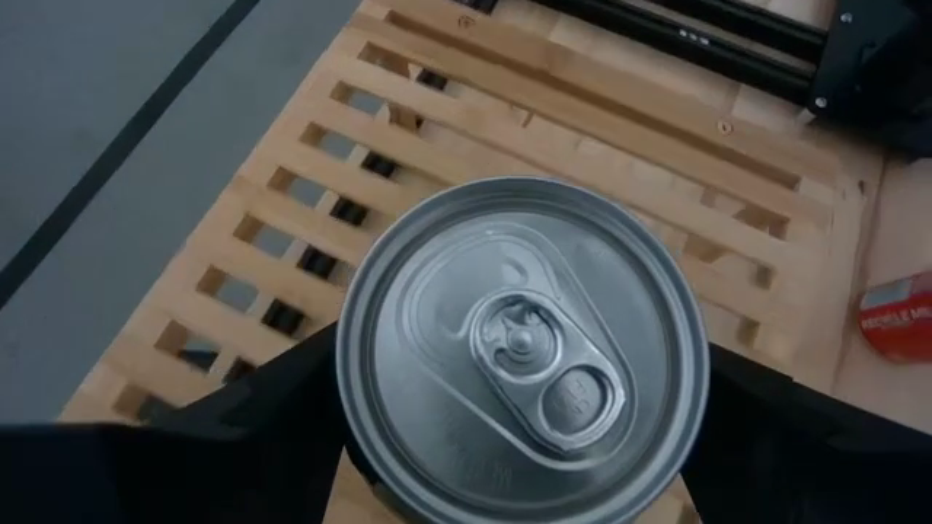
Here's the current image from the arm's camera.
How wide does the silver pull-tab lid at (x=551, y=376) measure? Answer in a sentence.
The real-world width of the silver pull-tab lid at (x=551, y=376) is close to 1.5 cm.

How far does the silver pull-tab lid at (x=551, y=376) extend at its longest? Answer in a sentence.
The physical length of the silver pull-tab lid at (x=551, y=376) comes to roughly 2.5 cm.

